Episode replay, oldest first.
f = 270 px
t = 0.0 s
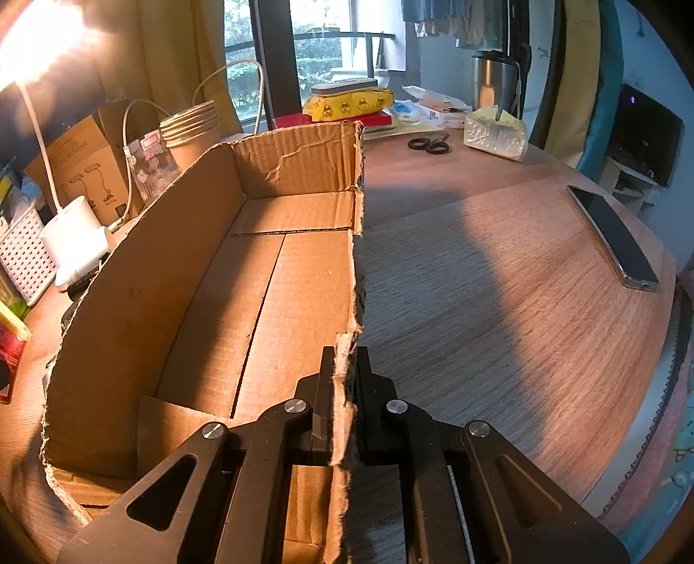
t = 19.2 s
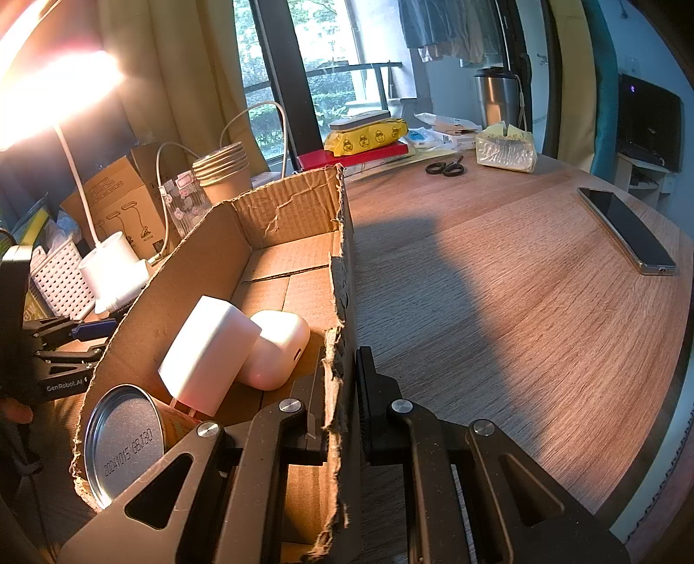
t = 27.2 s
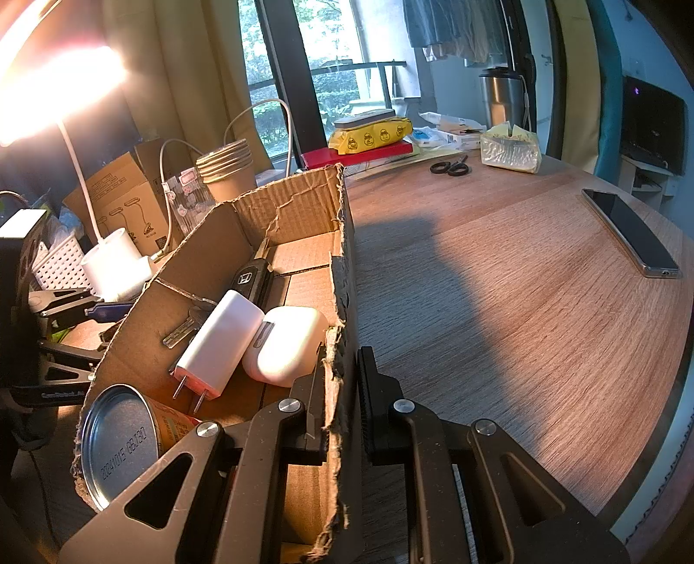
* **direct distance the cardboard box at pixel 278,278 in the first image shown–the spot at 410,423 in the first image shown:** 130 millimeters
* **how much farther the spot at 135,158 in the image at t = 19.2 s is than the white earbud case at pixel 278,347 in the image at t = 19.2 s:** 120 millimeters
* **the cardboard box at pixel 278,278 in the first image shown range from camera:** 174 millimeters
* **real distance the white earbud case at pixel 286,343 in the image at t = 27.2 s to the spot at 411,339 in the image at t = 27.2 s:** 73 millimeters
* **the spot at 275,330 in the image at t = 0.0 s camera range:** 148 millimeters
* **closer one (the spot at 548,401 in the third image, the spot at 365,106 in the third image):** the spot at 548,401 in the third image
